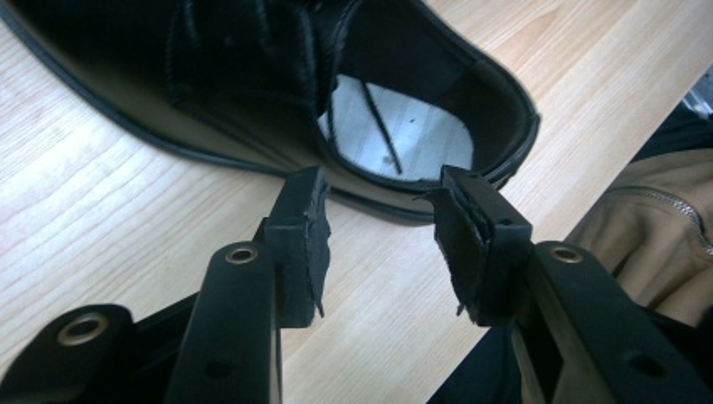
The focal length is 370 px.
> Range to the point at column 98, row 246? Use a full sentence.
From the viewpoint of this photo, the point at column 98, row 246 is 20.0 cm away.
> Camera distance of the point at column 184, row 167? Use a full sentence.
The estimated depth of the point at column 184, row 167 from the camera is 21.2 cm.
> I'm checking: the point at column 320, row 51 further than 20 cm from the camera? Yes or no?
No
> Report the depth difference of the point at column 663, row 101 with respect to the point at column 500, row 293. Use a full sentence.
The distance from the camera to the point at column 663, row 101 minus the distance to the point at column 500, row 293 comes out to 20.3 cm.
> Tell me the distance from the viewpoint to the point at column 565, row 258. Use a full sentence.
The depth at the point at column 565, row 258 is 7.4 cm.
